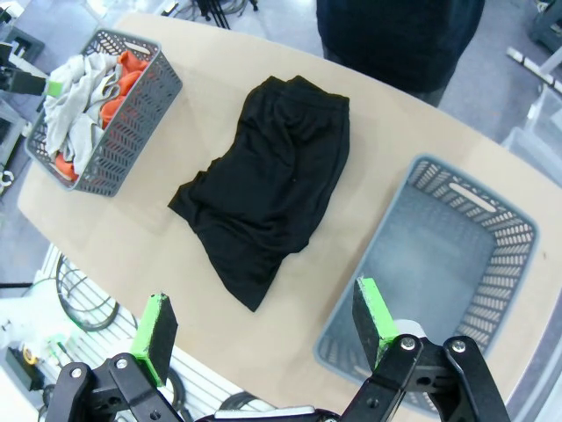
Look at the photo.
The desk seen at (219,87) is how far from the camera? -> Roughly 22.8in.
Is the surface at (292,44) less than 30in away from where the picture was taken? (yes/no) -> No.
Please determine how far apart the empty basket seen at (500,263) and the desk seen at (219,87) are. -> Roughly 23.1in.
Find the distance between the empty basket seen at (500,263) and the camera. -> Roughly 16.3in.
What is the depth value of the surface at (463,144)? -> Roughly 19.5in.
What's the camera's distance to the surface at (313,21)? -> Roughly 60.8in.
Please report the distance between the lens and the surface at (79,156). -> Roughly 18.8in.
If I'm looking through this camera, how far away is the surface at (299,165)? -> Roughly 20.3in.
